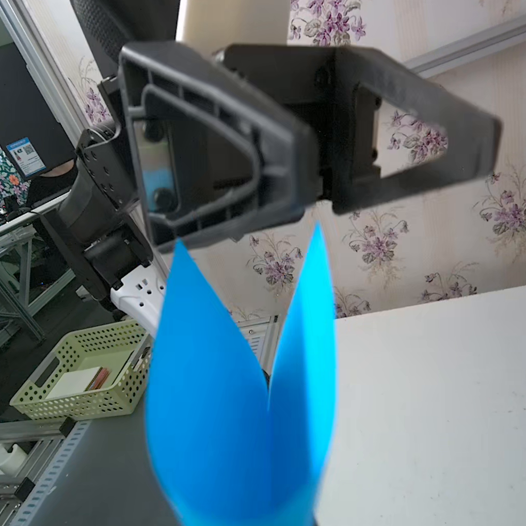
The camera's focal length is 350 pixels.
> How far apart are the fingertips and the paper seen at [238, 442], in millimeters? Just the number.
25
